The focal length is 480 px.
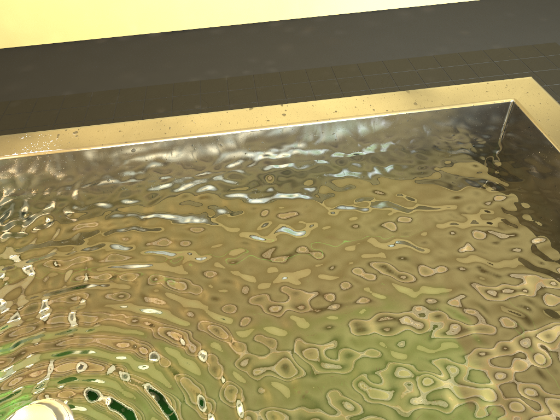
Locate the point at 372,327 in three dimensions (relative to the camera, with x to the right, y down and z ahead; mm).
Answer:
(165, 223, 864)

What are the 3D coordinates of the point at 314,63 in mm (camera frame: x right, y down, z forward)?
(206, -836, 2917)

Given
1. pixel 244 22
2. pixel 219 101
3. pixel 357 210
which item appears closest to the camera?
pixel 357 210

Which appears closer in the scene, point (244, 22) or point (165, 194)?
point (165, 194)

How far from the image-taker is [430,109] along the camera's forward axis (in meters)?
1.16

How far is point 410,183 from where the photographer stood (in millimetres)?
1136

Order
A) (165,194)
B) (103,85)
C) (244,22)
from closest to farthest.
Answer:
1. (165,194)
2. (103,85)
3. (244,22)

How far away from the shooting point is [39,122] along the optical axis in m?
2.59

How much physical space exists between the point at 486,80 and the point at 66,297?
2479 millimetres

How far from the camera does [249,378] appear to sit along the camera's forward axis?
0.81 meters

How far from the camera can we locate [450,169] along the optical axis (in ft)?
3.83

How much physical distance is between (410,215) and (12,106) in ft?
8.23

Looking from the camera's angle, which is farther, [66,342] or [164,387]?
[66,342]

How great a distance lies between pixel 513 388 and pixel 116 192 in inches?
36.2

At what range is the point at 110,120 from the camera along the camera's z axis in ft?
8.45

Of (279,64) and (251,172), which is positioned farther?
(279,64)

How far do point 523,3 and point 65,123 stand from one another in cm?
313

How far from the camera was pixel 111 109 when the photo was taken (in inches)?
104

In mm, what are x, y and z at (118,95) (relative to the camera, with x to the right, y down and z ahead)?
(-918, -606, 2755)

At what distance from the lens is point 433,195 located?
1.10 metres

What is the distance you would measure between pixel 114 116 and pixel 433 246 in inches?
81.8

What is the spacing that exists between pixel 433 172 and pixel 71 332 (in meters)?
0.86

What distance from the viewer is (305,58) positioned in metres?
2.97
